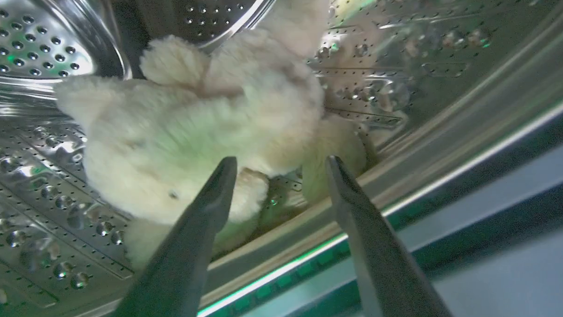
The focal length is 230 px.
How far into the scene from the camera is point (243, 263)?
0.137 meters

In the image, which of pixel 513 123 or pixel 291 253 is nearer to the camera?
pixel 513 123

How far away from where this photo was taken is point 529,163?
83 mm

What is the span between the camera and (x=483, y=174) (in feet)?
0.306

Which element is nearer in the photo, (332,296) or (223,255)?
(332,296)

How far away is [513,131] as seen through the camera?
0.087m

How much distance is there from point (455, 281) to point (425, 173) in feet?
0.157

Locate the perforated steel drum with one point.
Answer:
(36, 48)

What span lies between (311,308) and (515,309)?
0.282 feet

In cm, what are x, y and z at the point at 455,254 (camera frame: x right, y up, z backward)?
(7.6, -4.2, -9.8)

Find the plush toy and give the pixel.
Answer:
(199, 127)

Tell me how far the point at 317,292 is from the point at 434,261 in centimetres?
5.9

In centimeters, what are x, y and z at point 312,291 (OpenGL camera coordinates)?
(1.6, -7.0, -12.3)

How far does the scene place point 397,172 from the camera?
0.399 ft

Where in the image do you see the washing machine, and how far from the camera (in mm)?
(524, 141), 85 mm

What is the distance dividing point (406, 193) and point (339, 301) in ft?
0.212

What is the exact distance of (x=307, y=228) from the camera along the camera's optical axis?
0.136m

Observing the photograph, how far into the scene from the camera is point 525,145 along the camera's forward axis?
3.33 inches

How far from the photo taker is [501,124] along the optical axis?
9.2cm

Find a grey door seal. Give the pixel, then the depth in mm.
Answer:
(501, 197), 88 mm

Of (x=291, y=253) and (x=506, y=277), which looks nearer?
(x=506, y=277)
